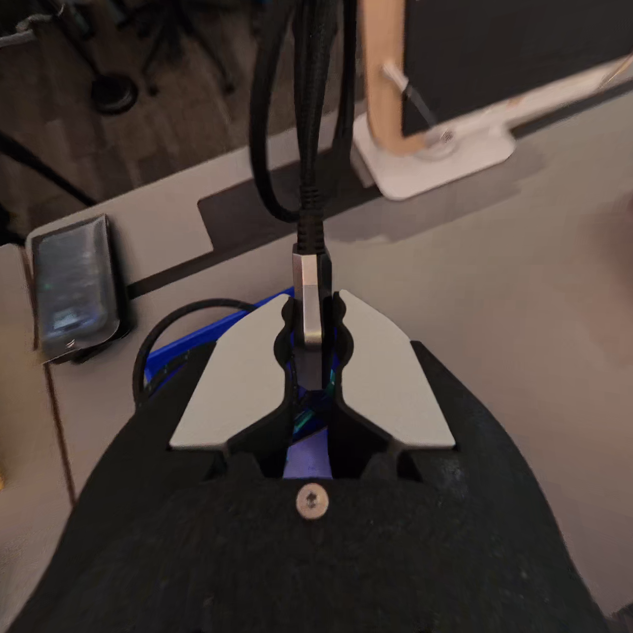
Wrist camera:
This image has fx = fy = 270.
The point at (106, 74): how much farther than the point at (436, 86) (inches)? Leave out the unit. 45.6
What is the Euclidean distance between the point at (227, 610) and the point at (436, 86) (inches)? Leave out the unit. 14.2
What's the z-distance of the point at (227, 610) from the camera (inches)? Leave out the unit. 1.5
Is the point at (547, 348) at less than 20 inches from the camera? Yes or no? Yes.
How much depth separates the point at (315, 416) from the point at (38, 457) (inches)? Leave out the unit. 3.8
